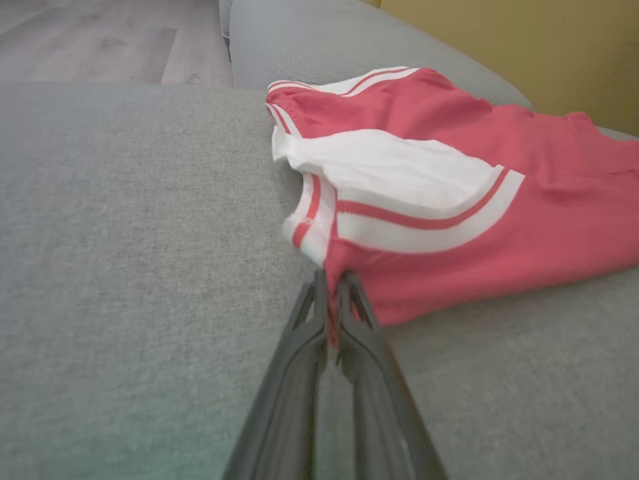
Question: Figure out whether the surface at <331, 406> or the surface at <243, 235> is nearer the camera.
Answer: The closer one is the surface at <331, 406>.

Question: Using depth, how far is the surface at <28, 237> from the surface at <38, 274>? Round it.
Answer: That's roughly 2 cm.

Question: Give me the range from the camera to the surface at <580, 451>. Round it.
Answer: Approximately 11 cm.

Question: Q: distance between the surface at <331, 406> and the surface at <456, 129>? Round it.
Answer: My estimate is 26 cm.

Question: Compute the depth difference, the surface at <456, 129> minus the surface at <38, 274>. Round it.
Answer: Just about 16 cm.

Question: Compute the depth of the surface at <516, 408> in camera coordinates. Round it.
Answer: 11 cm, roughly.

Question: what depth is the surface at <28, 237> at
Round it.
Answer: Estimated at 13 cm.

